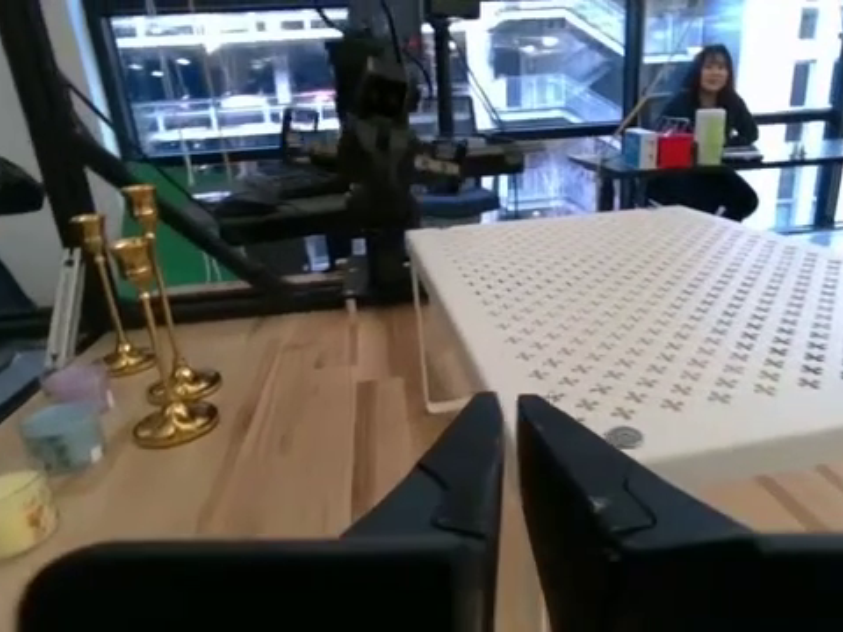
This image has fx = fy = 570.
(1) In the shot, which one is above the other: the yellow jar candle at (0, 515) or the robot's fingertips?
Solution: The robot's fingertips
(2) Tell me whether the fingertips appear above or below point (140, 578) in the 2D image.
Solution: Above
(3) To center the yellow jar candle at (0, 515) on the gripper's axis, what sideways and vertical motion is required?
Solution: Left 28.5 centimeters, down 17.2 centimeters
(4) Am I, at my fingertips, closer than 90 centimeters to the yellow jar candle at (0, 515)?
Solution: Yes
